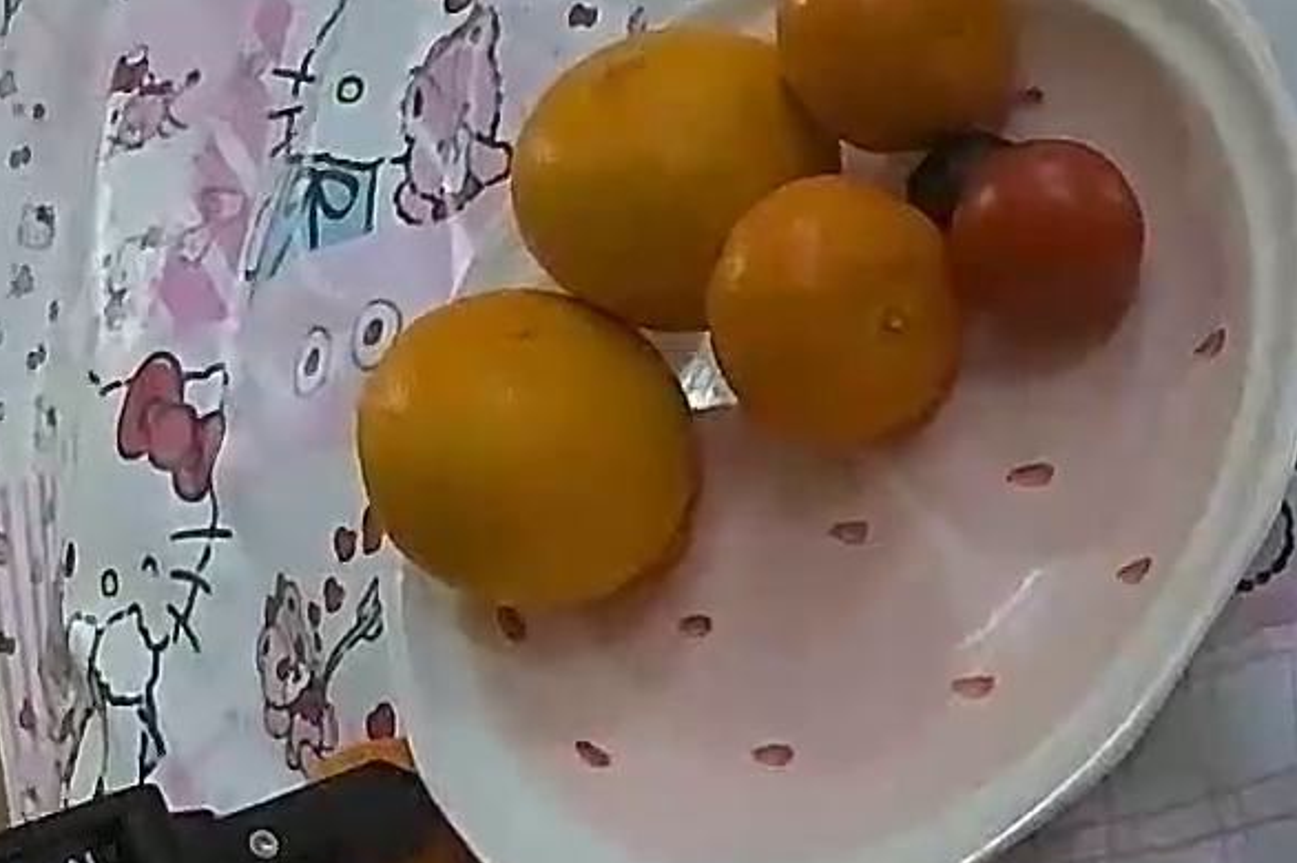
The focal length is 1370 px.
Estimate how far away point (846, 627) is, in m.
0.235
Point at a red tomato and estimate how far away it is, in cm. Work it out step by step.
Position in the image: (1045, 237)
Edges: (1041, 140), (1041, 344)
Span in pixels = 344 - 140 = 204 px
Physical span ≈ 3.3 cm
Distance from the camera = focal length · physical span / span in pixels = 1370 · 3.3 / 204 = 22.2 cm
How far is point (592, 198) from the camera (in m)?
0.237
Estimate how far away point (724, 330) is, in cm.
22.4
